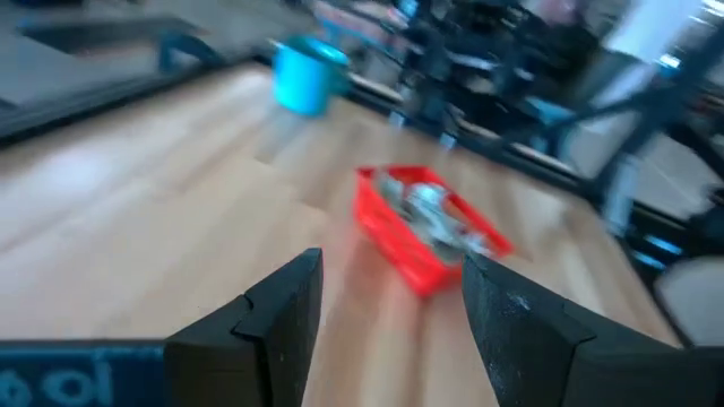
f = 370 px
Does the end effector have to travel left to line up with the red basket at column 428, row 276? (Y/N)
N
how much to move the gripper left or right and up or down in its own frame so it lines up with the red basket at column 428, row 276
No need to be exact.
2 inches right / 5 inches down
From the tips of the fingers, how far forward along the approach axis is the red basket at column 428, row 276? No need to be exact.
8 inches
